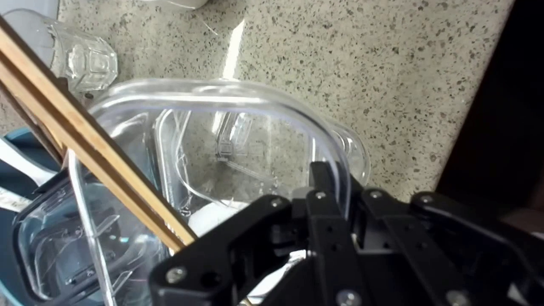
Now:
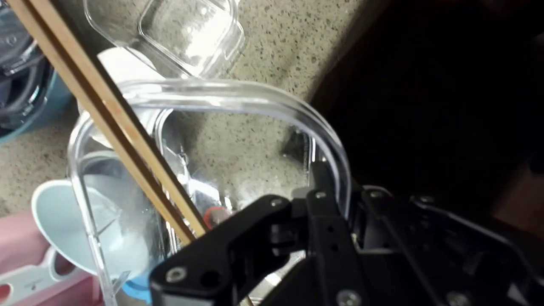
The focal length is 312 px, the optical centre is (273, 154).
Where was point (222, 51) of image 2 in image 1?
hidden
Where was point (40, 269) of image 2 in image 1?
out of view
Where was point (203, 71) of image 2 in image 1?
hidden
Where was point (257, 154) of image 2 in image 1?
hidden
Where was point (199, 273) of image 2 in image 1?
on the gripper
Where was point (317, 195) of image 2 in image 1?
on the gripper
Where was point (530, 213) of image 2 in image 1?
out of view
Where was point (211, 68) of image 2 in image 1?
hidden
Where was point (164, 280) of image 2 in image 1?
on the gripper
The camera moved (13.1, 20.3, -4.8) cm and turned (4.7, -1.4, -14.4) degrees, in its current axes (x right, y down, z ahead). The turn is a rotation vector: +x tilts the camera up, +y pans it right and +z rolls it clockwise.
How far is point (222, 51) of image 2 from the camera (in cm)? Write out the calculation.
In image 1: hidden, so can't triangulate
Estimated depth: about 42.7 cm
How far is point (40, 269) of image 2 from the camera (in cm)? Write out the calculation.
In image 1: out of view, so can't triangulate
Estimated depth: about 39.4 cm
